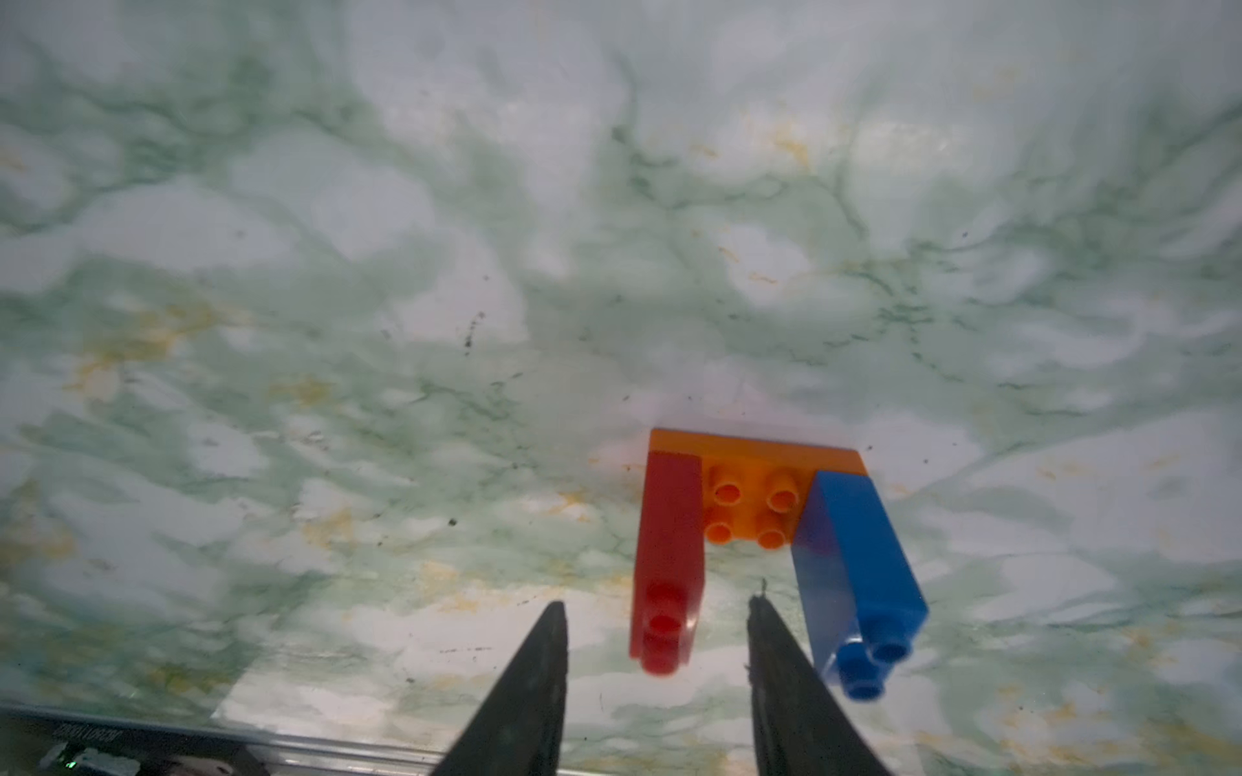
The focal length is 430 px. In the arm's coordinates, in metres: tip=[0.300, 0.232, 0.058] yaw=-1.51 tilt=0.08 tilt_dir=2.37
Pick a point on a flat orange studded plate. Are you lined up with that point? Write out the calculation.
Flat orange studded plate: at (751, 451)
Spot straight below the gripper: (668, 626)
Offset right in the image ≈ 0.023 m
Offset up in the image ≈ 0.013 m
Image right, in the arm's axes = (cos(yaw), sin(yaw)) = (cos(-1.51), sin(-1.51)) = (0.061, -0.998)
Image up, in the arm's axes = (-sin(yaw), cos(yaw)) = (0.998, 0.061)
Move = offset right * image right + offset up * image up = 0.023 * (0.061, -0.998) + 0.013 * (0.998, 0.061) = (0.014, -0.022) m
Target = tip + move = (0.300, 0.232) + (0.014, -0.022) = (0.314, 0.210) m
Length of the move = sqrt(0.014^2 + (-0.022)^2) = 0.026 m
Lined up (within 0.02 m)? 0.026 >= 0.02, so no
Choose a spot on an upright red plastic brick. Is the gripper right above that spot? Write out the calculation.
Upright red plastic brick: at (667, 538)
Spot straight below the gripper: (668, 626)
Offset right in the image ≈ 0.000 m
Offset up in the image ≈ 0.010 m
Image right, in the arm's axes = (cos(yaw), sin(yaw)) = (cos(-1.51), sin(-1.51)) = (0.061, -0.998)
Image up, in the arm's axes = (-sin(yaw), cos(yaw)) = (0.998, 0.061)
Move = offset right * image right + offset up * image up = 0.000 * (0.061, -0.998) + 0.010 * (0.998, 0.061) = (0.010, 0.001) m
Target = tip + move = (0.300, 0.232) + (0.010, 0.001) = (0.310, 0.233) m
Length of the move = sqrt(0.010^2 + 0.001^2) = 0.010 m
Lined up (within 0.02 m)? 0.010 < 0.02, so yes
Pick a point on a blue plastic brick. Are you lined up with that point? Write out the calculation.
Blue plastic brick: at (855, 557)
Spot straight below the gripper: (668, 626)
Offset right in the image ≈ 0.043 m
Offset up in the image ≈ 0.008 m
Image right, in the arm's axes = (cos(yaw), sin(yaw)) = (cos(-1.51), sin(-1.51)) = (0.061, -0.998)
Image up, in the arm's axes = (-sin(yaw), cos(yaw)) = (0.998, 0.061)
Move = offset right * image right + offset up * image up = 0.043 * (0.061, -0.998) + 0.008 * (0.998, 0.061) = (0.011, -0.042) m
Target = tip + move = (0.300, 0.232) + (0.011, -0.042) = (0.311, 0.190) m
Length of the move = sqrt(0.011^2 + (-0.042)^2) = 0.043 m
Lined up (within 0.02 m)? 0.043 >= 0.02, so no
